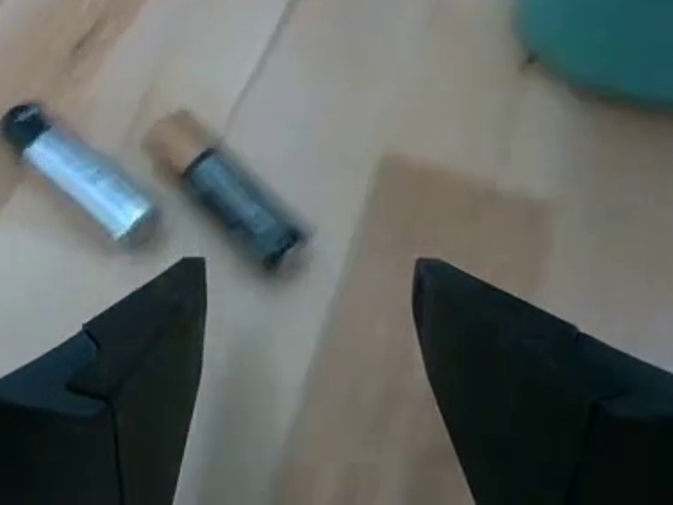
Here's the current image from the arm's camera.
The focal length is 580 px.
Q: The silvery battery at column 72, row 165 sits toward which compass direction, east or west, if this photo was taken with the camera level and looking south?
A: east
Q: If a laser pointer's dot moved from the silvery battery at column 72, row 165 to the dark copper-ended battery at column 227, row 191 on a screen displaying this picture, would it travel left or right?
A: right
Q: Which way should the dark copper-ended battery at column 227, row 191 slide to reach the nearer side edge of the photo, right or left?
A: left
